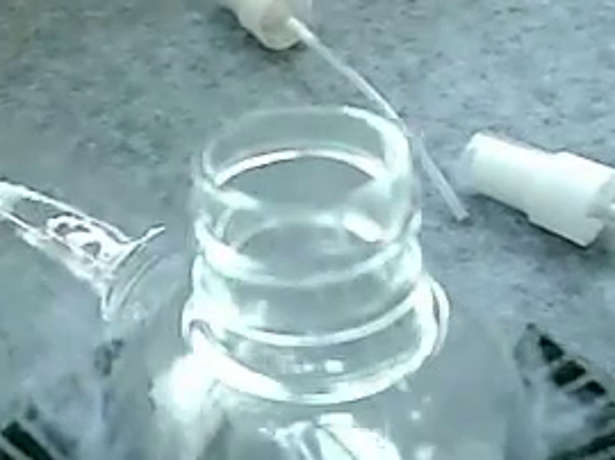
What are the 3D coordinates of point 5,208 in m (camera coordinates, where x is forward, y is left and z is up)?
(0.321, 0.096, 0.007)

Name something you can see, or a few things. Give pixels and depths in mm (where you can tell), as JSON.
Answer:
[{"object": "grey carpet", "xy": [135, 5], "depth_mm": 425}, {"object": "clear bottle", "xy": [306, 233]}]

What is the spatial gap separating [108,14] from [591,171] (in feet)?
0.68

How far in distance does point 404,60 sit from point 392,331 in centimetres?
30.3

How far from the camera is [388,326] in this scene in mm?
112

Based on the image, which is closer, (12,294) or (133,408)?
(133,408)

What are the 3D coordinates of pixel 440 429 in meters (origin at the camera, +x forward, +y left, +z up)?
(0.114, -0.014, -0.022)

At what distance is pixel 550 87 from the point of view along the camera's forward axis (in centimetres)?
39.6

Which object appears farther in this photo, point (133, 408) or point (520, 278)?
point (520, 278)

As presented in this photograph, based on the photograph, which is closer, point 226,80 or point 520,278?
point 520,278

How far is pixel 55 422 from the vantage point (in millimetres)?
114

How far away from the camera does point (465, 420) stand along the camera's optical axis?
0.12 metres

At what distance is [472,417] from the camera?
11.5 centimetres

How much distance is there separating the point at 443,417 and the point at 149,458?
1.29 inches

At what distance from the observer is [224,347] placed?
0.11 meters

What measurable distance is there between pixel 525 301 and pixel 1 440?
0.22 meters

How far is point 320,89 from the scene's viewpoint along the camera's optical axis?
0.38 metres

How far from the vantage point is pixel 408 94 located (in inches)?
15.19
